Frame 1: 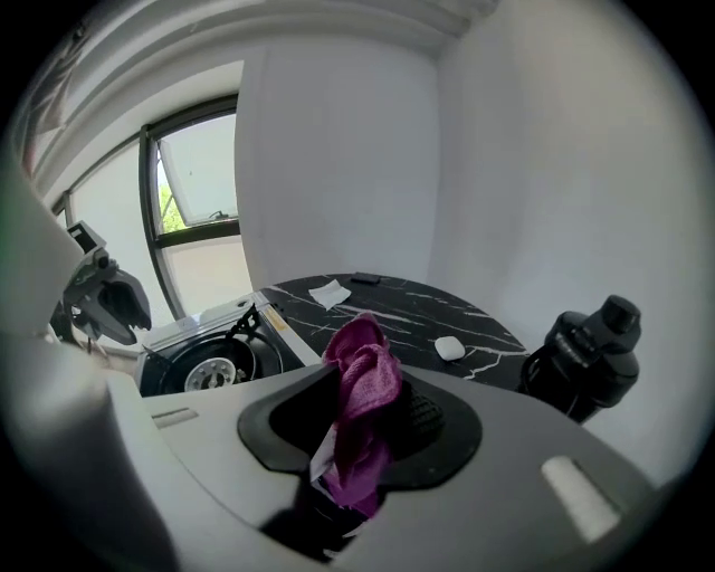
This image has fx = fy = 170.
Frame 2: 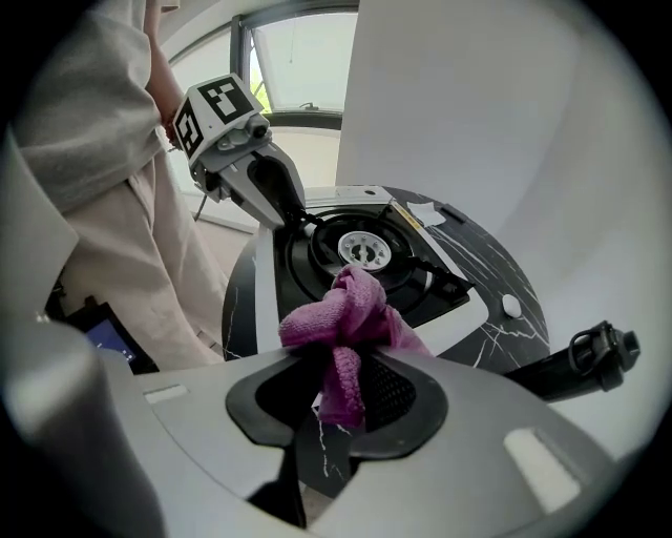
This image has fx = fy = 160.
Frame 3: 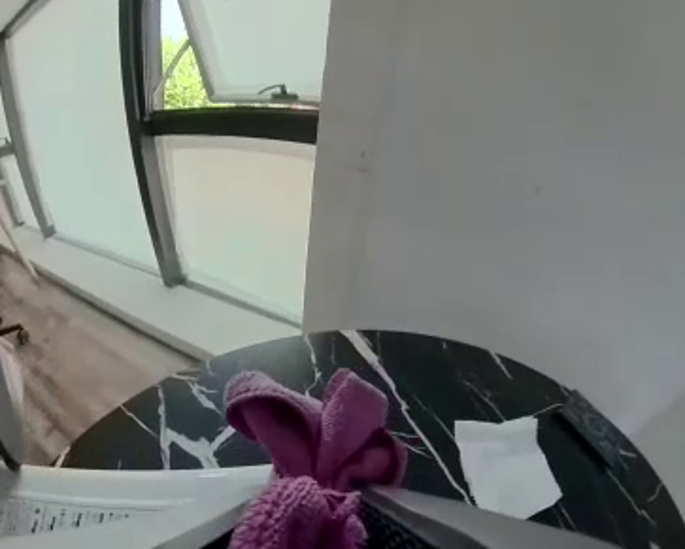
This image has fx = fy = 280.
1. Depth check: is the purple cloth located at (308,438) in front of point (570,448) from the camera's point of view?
Yes
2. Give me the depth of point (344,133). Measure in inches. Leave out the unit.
21.2
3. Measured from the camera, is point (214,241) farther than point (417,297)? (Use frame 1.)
Yes
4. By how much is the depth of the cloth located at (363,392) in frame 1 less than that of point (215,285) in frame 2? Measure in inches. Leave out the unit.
12.6
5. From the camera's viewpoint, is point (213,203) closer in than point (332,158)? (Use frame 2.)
No
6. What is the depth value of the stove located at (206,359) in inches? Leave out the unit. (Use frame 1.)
6.6
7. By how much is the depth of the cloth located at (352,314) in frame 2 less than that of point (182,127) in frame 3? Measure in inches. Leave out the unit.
34.9
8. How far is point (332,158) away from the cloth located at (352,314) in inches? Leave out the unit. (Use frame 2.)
48.6
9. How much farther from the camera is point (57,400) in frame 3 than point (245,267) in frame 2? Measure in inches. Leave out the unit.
21.1
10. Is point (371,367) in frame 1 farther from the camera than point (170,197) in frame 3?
No
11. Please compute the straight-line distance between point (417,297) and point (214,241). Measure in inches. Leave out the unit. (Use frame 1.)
51.2
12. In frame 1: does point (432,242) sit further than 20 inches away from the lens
Yes
